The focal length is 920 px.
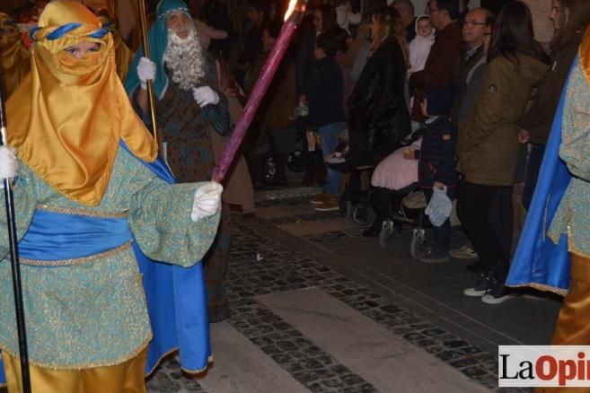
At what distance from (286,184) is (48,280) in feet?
24.9

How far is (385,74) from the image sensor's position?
8173mm

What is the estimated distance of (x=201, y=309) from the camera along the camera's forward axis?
4043 millimetres

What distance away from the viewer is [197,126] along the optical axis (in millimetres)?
5978

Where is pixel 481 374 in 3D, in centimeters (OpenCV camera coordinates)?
(108, 103, 533)

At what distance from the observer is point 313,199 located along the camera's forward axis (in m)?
10.0

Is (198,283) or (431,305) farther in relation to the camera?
(431,305)

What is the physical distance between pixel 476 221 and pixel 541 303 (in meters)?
0.74

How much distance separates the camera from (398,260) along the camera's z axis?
770 centimetres

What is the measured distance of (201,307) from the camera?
4.05 m

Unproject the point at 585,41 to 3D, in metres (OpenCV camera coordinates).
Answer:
(1.24, -0.66, 3.92)

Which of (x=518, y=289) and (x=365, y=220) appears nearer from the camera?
(x=518, y=289)

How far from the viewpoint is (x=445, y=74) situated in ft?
26.1

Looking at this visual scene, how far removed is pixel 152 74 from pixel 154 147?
1887mm

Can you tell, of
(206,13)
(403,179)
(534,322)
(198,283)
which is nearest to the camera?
(198,283)

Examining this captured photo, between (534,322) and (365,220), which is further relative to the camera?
(365,220)

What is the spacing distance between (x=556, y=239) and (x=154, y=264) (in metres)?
1.84

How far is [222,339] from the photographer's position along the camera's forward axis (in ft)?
19.6

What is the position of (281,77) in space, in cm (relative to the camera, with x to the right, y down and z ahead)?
(-16, -137, 1065)

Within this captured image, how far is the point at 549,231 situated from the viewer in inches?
169

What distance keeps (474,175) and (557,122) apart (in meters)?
2.46

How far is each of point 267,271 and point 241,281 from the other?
1.09 feet

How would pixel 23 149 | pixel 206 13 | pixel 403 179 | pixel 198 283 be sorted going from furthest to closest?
1. pixel 206 13
2. pixel 403 179
3. pixel 198 283
4. pixel 23 149
